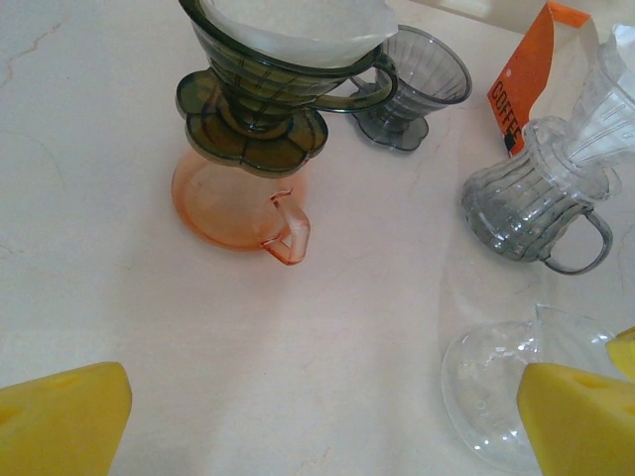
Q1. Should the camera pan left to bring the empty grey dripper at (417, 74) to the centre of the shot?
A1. no

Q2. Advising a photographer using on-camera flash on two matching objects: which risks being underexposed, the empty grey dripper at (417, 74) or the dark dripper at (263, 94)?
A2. the empty grey dripper

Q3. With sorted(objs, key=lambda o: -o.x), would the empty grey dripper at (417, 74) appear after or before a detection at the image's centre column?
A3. before

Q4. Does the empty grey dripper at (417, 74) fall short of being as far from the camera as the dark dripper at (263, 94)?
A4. no

